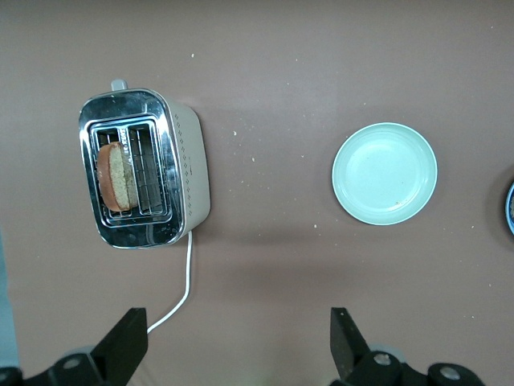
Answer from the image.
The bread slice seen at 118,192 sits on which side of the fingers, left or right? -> Left.
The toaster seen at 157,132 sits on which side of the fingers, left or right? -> Left.
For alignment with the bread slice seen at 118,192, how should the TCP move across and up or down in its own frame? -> 19.5 cm to the left / 4.3 cm up.
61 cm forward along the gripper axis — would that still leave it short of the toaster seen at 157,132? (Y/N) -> N.
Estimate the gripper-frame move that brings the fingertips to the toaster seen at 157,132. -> 14.4 cm to the left / 13.2 cm up / 31.6 cm forward.
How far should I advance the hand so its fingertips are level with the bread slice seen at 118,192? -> 28.9 cm.
